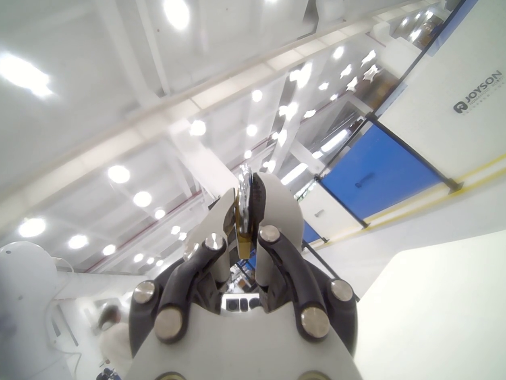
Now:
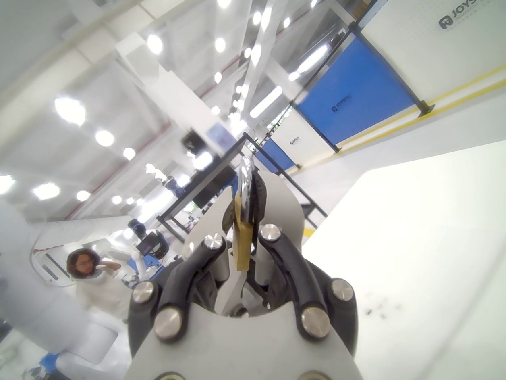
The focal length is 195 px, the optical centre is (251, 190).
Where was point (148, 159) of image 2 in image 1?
[176, 221]
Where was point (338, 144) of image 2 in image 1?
[365, 219]
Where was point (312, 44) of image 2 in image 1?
[332, 129]
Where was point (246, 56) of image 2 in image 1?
[274, 138]
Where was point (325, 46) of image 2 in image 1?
[345, 131]
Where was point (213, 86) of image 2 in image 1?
[243, 161]
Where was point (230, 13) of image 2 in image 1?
[261, 106]
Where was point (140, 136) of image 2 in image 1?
[172, 200]
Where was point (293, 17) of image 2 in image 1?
[315, 108]
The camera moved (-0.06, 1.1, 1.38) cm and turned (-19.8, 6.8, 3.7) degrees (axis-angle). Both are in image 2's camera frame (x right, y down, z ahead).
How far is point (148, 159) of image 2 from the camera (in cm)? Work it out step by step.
In image 1: (176, 221)
Lens distortion: small
With the camera's turn undone = (176, 221) rotated by (19.8, -6.8, -3.7) degrees = (148, 159)
Disparity in x = 148 - 148 = 0 px, too small to triangulate
Depth ~ 516.3 cm
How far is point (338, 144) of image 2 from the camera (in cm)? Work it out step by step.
In image 1: (365, 219)
Lens distortion: small
With the camera's turn undone = (365, 219) rotated by (19.8, -6.8, -3.7) degrees = (337, 145)
Disparity in x = 337 - 338 = -1 px, too small to triangulate
Depth ~ 324.5 cm
